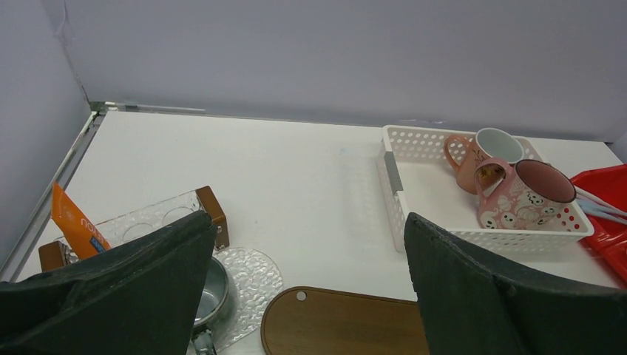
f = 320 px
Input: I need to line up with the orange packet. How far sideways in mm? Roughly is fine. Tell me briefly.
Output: Roughly 232 millimetres left for the orange packet.
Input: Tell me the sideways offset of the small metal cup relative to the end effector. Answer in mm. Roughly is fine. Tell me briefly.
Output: Something like 125 millimetres left.
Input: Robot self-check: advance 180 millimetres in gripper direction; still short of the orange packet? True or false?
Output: false
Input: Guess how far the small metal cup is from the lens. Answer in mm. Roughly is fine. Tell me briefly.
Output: Around 387 millimetres.
